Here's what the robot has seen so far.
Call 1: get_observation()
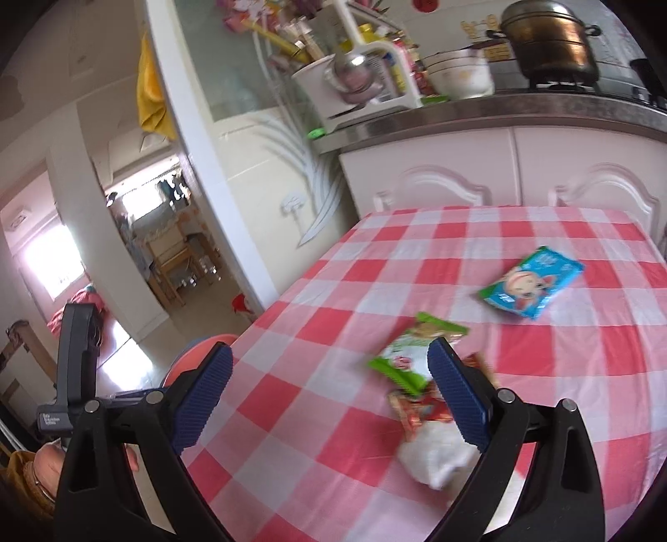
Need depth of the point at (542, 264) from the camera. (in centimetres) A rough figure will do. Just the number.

21

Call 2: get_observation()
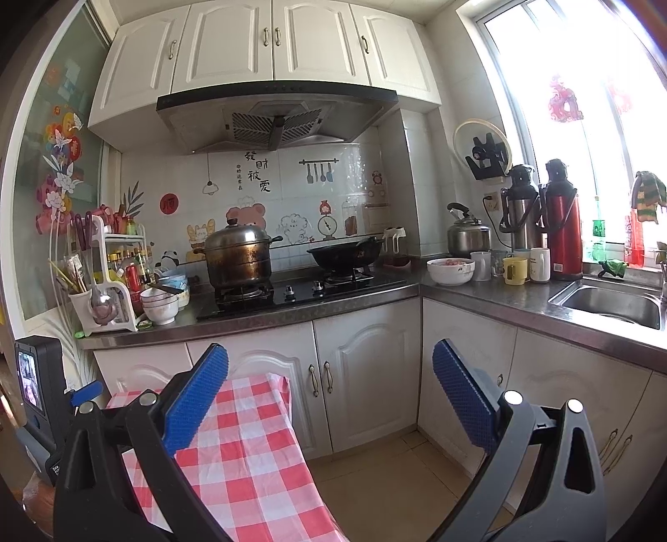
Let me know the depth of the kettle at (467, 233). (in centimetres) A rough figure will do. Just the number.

89

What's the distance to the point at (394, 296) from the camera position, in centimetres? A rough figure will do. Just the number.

85

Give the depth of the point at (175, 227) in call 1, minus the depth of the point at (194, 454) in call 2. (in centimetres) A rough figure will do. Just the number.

157

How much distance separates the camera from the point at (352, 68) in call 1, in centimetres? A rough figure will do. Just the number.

36

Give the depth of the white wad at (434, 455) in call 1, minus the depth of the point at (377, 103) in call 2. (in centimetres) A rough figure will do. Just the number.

-71

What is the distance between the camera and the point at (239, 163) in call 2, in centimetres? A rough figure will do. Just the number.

113

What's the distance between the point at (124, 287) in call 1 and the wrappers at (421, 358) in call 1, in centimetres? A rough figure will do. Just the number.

241

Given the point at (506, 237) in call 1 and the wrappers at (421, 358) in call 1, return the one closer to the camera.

wrappers at (421, 358) in call 1

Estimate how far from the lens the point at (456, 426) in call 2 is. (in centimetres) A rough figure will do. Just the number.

74

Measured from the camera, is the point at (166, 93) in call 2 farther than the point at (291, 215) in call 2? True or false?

False

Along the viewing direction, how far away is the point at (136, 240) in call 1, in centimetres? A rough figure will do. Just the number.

177

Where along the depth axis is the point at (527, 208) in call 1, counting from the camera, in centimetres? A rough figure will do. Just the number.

34

